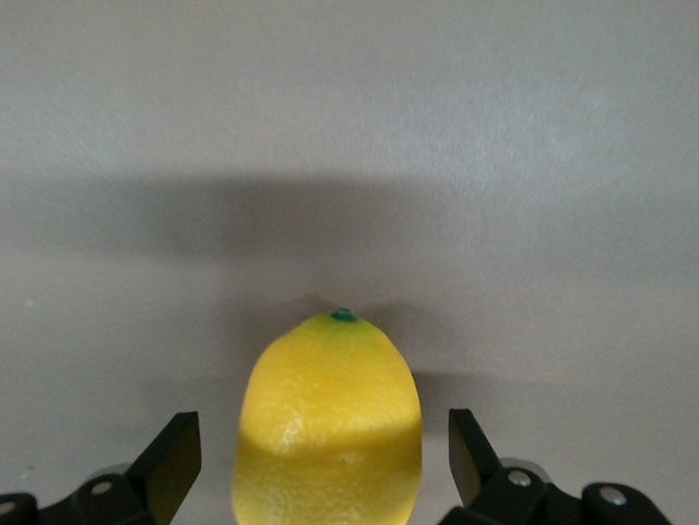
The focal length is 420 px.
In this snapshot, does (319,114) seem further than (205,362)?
No

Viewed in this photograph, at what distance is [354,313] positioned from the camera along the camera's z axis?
16.7cm

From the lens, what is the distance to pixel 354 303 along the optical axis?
0.545 feet

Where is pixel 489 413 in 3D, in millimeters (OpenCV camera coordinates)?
(56, 61, 173)

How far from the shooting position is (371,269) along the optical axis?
0.163 meters

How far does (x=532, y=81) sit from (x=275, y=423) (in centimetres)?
14.1

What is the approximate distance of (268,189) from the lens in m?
0.159

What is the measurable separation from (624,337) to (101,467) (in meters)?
0.229

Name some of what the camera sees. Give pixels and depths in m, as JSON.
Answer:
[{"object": "lemon", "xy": [329, 420], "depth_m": 0.119}]

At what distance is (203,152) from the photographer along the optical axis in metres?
0.157

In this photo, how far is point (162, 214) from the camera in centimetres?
16.2

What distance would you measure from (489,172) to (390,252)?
4.6cm

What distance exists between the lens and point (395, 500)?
12.3 cm

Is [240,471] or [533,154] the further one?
[533,154]

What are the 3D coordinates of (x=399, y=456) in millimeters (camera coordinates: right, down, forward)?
(14, 57, 125)

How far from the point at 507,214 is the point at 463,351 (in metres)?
0.056

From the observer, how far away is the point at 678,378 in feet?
0.544
